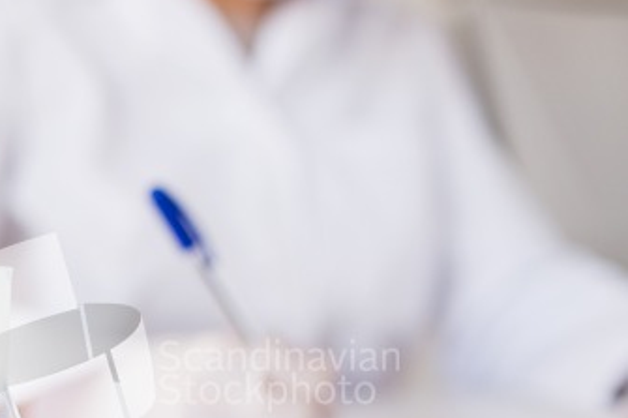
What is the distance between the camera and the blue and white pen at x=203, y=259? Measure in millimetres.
869 millimetres
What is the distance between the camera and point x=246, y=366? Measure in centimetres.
85.7 centimetres
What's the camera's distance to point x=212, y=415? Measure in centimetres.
84.8 centimetres
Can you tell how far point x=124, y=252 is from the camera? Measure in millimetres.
1108 millimetres
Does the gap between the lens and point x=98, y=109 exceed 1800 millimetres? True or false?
false
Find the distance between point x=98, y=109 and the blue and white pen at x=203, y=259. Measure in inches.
12.5 inches
